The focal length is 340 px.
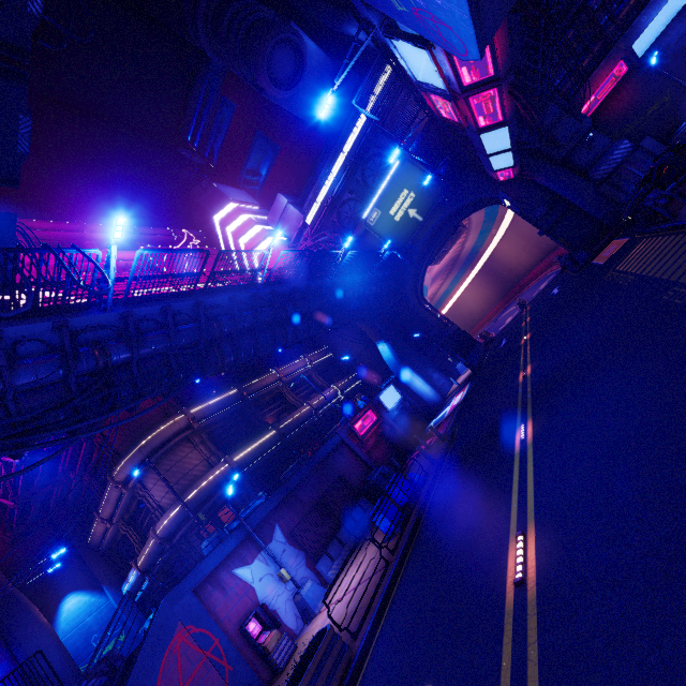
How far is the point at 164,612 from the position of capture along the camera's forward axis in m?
11.8

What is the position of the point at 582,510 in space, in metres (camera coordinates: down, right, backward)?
(2.90, 4.14, -5.93)

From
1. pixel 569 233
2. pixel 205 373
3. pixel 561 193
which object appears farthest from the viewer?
pixel 569 233

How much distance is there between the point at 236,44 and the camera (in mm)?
34438

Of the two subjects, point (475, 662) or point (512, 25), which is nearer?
point (475, 662)

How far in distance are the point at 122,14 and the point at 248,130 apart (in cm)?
2319

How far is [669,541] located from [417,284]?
35.9 meters

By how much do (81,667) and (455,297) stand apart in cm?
6951

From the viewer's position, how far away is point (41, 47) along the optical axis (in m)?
45.5

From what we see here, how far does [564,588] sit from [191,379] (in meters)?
12.9

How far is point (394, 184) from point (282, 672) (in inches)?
1414

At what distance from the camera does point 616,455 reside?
6.29 meters

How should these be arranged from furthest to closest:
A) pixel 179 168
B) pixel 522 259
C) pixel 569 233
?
pixel 179 168
pixel 522 259
pixel 569 233

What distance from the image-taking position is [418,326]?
3709 centimetres

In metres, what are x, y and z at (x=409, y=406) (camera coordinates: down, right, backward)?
(5.85, 6.14, -31.45)

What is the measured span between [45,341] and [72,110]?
6132 centimetres

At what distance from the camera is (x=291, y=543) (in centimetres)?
1611

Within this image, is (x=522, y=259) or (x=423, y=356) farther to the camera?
(x=522, y=259)

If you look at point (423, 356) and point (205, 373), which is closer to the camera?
point (205, 373)

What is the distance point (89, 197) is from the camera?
206 feet

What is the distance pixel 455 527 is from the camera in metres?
9.63

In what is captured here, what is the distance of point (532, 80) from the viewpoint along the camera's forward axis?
826 inches

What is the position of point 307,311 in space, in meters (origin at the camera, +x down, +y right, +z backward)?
(-2.05, -2.33, -22.22)
